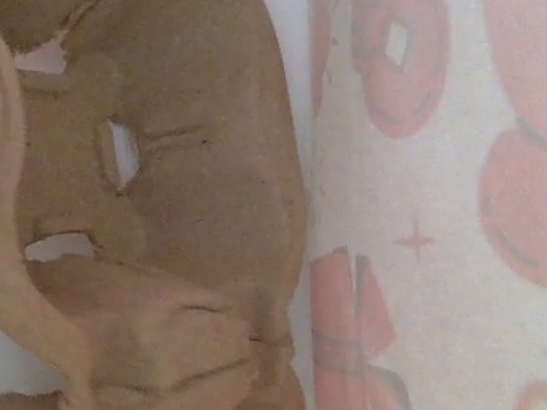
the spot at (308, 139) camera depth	19 centimeters
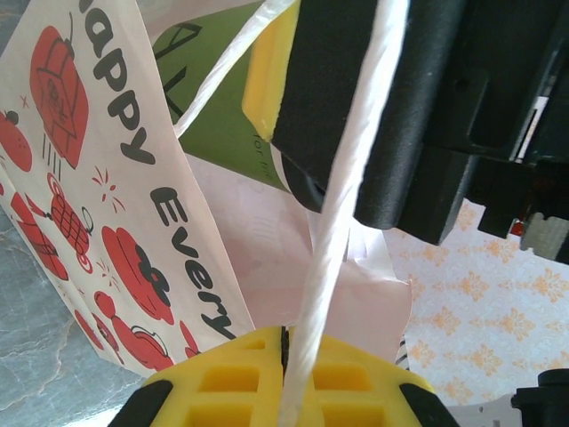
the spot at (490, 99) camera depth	7 centimeters
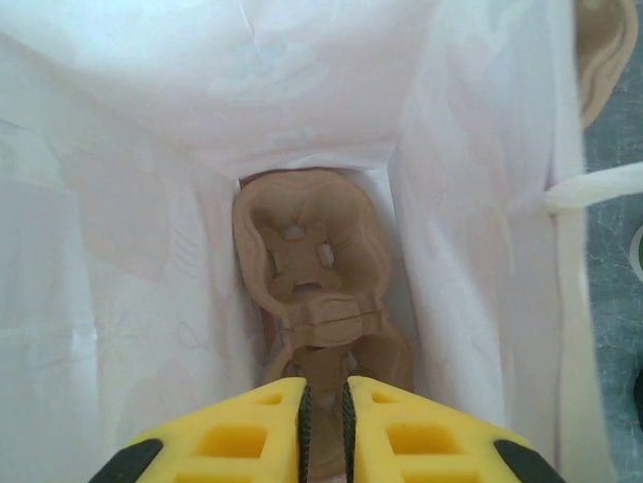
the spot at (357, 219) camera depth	19 centimeters
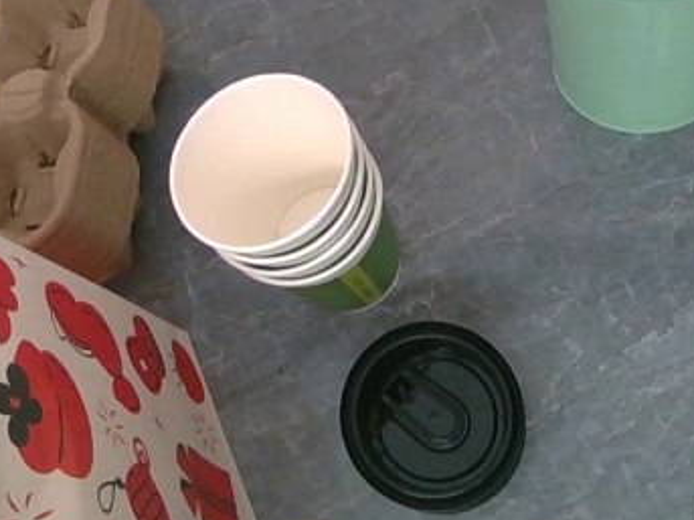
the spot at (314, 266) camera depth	37 centimeters
